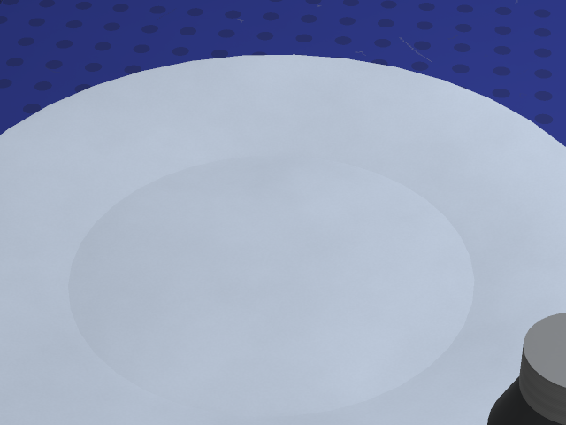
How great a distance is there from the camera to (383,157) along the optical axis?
0.602 m

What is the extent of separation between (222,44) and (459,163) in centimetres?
15.5

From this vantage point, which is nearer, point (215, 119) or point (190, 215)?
point (190, 215)

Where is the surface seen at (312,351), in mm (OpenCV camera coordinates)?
(11, 50, 511)

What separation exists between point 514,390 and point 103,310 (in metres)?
0.195

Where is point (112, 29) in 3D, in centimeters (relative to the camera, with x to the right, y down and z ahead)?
(-8.4, -9.0, 70.3)

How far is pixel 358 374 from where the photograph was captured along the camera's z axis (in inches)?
19.75

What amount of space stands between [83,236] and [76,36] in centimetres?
16.5

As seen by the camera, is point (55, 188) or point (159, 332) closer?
point (159, 332)

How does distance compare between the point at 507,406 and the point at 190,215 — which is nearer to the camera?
the point at 507,406

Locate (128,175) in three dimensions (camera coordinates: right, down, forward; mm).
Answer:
(-64, -15, 594)

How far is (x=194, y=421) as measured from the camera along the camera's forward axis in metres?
0.481

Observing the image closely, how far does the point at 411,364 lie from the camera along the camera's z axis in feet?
1.658

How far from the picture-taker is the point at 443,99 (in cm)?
61.7

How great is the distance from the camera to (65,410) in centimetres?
47.7

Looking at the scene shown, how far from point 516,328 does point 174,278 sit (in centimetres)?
13.1

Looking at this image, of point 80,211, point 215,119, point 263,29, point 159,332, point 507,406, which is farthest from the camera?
point 263,29

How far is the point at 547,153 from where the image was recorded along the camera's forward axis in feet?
1.911

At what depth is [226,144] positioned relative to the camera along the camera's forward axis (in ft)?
2.006

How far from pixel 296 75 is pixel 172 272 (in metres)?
0.131

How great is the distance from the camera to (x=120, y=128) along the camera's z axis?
61.0cm

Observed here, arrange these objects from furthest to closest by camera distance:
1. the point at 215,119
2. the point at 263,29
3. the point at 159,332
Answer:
the point at 263,29 > the point at 215,119 > the point at 159,332

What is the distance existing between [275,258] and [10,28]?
8.99 inches
